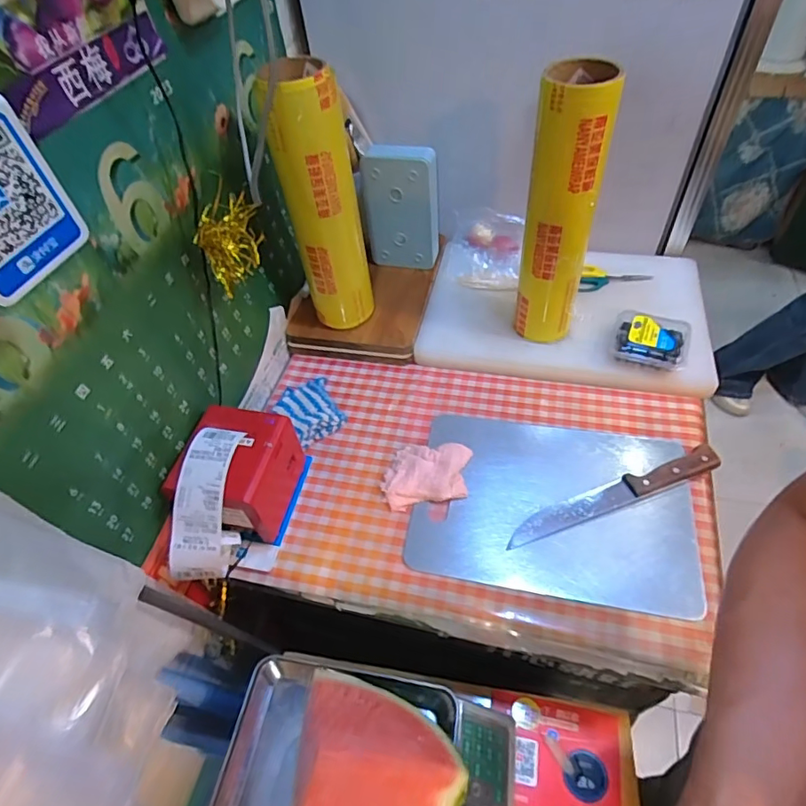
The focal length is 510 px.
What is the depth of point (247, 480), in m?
0.594
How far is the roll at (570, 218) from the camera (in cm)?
69.4
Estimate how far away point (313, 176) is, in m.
0.692
